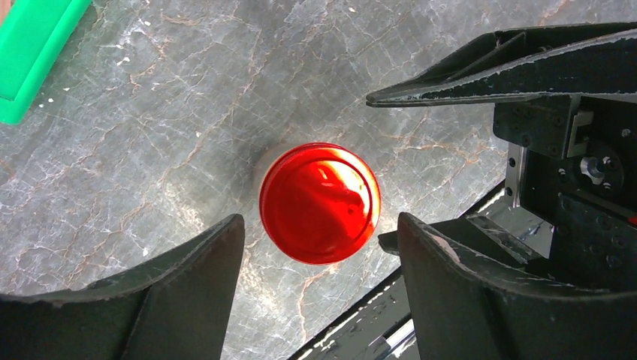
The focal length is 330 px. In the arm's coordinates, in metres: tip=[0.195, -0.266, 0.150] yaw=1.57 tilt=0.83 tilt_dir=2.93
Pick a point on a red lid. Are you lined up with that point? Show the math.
Red lid: pixel (319, 196)
Spot straight below the gripper: (313, 216)
Gap right in the picture ≈ 0.003 m
Gap up in the picture ≈ 0.010 m
Picture right, in the arm's axes = (cos(yaw), sin(yaw)) = (cos(1.57), sin(1.57)) = (0.001, 1.000)
Picture up, in the arm's axes = (-sin(yaw), cos(yaw)) = (-1.000, 0.001)
Move = gap right × picture right + gap up × picture up = 0.003 × (0.001, 1.000) + 0.010 × (-1.000, 0.001) = (-0.010, 0.003) m
New position = tip + move = (0.195, -0.266) + (-0.010, 0.003) = (0.185, -0.263) m
Distance to move = √((-0.010)² + 0.003²) = 0.010 m
Lined up (within 0.02 m)? 0.010 < 0.02, so yes
